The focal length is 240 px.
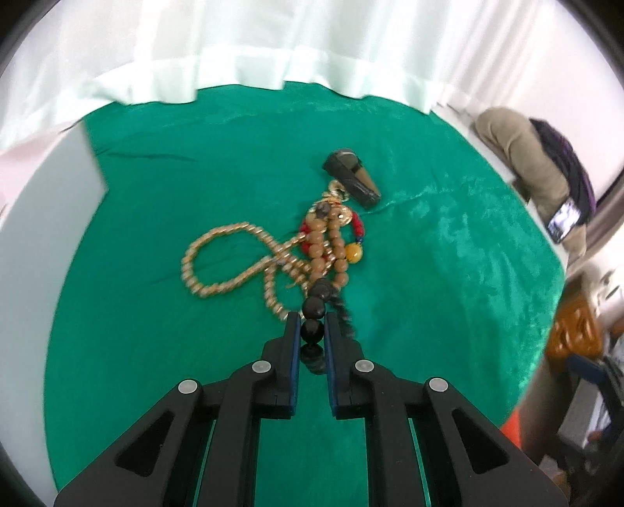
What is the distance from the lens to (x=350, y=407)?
0.065 m

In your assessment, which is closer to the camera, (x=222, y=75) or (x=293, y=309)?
(x=293, y=309)

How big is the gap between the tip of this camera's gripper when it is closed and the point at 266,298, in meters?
0.057

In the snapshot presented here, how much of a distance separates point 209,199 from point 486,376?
32.9 centimetres

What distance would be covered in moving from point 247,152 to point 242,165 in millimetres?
27

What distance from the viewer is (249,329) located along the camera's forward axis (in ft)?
0.540

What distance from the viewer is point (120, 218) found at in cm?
18.4

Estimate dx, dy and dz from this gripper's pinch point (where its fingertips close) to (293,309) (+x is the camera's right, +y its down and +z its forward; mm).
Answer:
(-12, 4, 49)

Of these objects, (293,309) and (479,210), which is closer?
(293,309)

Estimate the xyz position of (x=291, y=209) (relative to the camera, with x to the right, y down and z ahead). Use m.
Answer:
(-0.017, -0.048, 0.230)

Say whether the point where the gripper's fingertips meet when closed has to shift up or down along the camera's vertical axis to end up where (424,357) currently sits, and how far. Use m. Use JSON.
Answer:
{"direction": "down", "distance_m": 0.049}

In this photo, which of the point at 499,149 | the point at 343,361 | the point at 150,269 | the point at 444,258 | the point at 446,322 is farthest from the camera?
the point at 499,149

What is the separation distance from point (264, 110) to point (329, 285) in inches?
12.90

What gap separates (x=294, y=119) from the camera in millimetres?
326

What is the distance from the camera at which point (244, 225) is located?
0.677 ft

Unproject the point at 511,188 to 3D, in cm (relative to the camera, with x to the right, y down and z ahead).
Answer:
(51.8, -17.9, 43.6)

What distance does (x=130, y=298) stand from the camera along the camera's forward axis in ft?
0.500

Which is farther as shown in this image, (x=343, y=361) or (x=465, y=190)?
(x=465, y=190)

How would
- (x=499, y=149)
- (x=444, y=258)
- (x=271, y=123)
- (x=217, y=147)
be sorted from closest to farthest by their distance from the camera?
(x=444, y=258) < (x=217, y=147) < (x=271, y=123) < (x=499, y=149)

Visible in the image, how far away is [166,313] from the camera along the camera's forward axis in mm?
155

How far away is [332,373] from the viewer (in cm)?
8.0

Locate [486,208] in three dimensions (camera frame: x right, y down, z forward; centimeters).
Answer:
(30.9, -8.7, 33.0)

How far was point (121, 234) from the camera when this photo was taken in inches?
6.96

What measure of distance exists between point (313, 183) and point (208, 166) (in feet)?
0.398

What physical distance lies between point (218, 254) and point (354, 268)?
0.117 meters

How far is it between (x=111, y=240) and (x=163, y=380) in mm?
141

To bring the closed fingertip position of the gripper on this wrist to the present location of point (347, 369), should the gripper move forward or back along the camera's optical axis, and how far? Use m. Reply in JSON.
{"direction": "back", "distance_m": 0.050}
